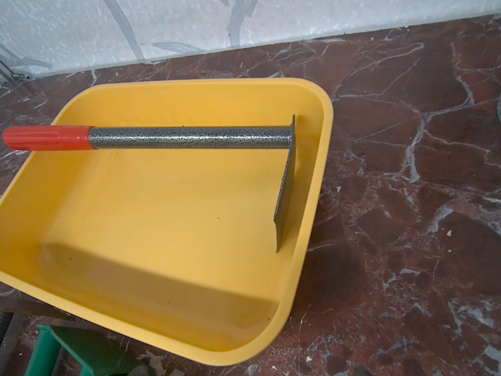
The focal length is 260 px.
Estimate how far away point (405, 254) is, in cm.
23.7
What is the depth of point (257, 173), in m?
0.311
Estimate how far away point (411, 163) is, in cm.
27.0
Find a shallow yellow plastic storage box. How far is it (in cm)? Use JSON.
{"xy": [134, 236], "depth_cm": 32.2}
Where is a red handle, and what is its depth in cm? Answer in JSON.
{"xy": [24, 138], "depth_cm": 30.5}
